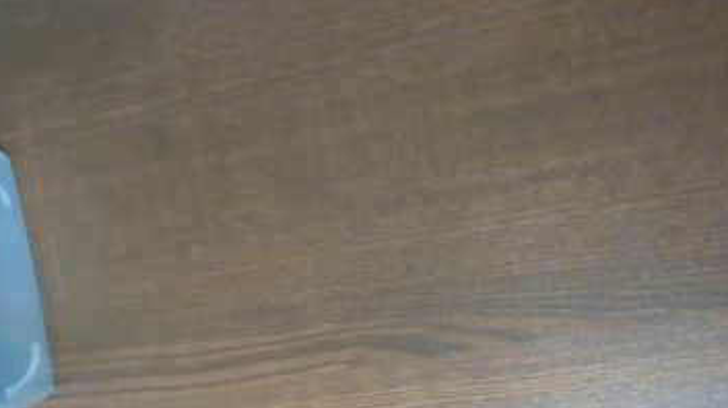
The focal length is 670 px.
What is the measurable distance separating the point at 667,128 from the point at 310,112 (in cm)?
20.2

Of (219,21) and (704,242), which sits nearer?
(704,242)

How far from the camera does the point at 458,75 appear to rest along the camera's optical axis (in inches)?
15.97

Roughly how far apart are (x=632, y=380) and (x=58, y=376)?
0.346 meters

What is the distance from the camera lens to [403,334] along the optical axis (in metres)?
0.391

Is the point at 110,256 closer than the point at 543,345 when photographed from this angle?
No

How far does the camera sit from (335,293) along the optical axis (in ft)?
1.303

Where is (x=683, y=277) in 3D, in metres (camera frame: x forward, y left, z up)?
(0.383, -0.175, -0.041)

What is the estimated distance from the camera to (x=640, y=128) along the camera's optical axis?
0.394 metres

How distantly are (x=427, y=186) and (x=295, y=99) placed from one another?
0.096 meters

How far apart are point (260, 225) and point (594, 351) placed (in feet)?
0.675

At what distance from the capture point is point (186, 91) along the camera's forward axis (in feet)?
1.372

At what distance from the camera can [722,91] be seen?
1.290 feet

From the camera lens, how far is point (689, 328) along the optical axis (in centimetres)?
38.0

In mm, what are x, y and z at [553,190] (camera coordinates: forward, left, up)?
(394, -107, 7)

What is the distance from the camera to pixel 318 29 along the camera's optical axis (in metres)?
0.416

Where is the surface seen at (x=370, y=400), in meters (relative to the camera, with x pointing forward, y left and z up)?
(0.389, -0.003, -0.116)

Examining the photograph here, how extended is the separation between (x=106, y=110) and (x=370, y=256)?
193 mm

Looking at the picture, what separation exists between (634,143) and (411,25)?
0.471 ft

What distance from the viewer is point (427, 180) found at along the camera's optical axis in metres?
0.400
